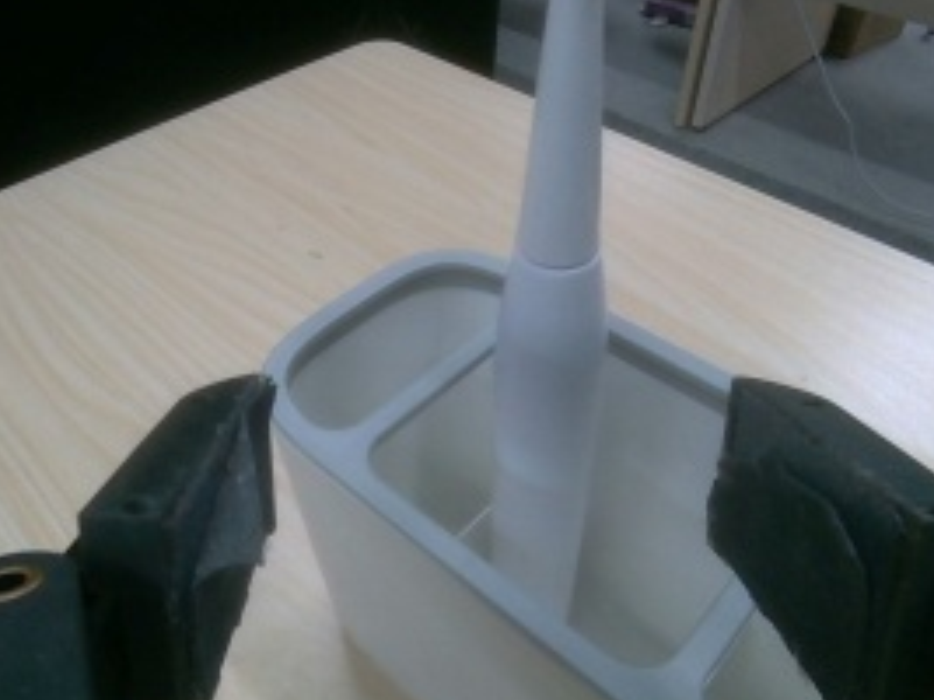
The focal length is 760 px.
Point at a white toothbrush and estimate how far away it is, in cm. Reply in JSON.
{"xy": [550, 306], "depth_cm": 14.4}
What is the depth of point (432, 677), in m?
0.20
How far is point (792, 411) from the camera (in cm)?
8.8
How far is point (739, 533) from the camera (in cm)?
9.4
